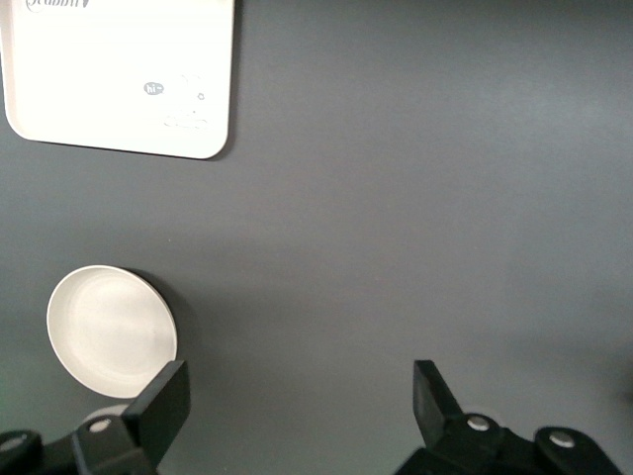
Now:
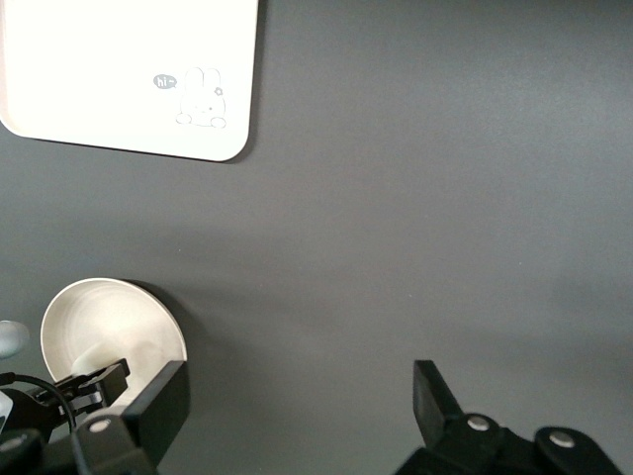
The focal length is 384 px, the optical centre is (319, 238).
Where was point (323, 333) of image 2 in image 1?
[301, 316]
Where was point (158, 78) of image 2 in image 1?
[148, 85]
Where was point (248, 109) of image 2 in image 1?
[228, 111]
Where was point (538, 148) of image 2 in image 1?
[490, 142]
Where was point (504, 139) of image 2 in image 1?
[459, 133]
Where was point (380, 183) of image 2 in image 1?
[347, 176]
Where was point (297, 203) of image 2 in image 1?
[273, 196]
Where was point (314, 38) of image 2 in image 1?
[284, 46]
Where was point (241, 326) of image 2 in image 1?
[226, 309]
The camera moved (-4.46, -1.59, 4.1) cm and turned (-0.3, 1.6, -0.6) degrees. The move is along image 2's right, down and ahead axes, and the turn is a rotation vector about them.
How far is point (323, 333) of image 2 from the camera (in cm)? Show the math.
In image 1: (301, 316)
Lens distortion: small
Without the rotation = (301, 316) rotated by (0.3, -1.6, 0.6) degrees = (289, 314)
Shift in x = 289 - 323 = -34 px
Pixels from centre = 289 - 319 = -30 px
Depth = (focal length × move right - pixels from centre × move ahead) / shift = (384 × (-4.46) - (-30) × 4.1) / (-34) = (-1712.64 - (-123)) / (-34) = -1589.64 / (-34) = 46.8 cm
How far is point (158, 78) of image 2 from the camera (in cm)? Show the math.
In image 1: (148, 85)
Lens distortion: small
Without the rotation = (148, 85) rotated by (0.3, -1.6, 0.6) degrees = (136, 79)
Shift in x = 136 - 158 = -22 px
Pixels from centre = 136 - 319 = -183 px
Depth = (focal length × move right - pixels from centre × move ahead) / shift = (384 × (-4.46) - (-183) × 4.1) / (-22) = (-1712.64 - (-750.3)) / (-22) = -962.34 / (-22) = 43.7 cm
